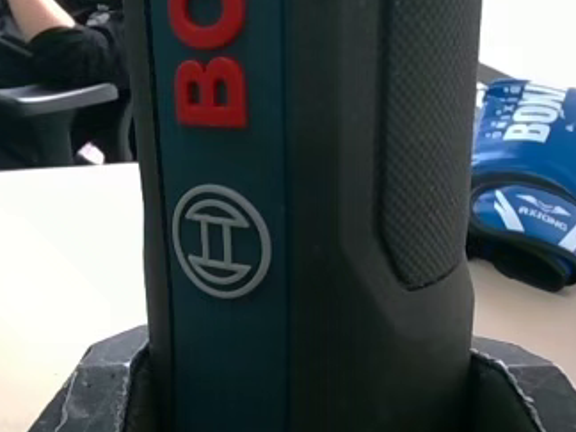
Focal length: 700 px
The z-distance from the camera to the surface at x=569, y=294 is 22.3 in.
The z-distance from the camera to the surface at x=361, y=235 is 2.6 in.
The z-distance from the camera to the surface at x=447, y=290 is 2.9 in.
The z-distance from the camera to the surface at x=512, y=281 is 22.5 in.
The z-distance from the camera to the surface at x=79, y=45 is 48.5 in.
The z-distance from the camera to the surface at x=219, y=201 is 2.6 in.
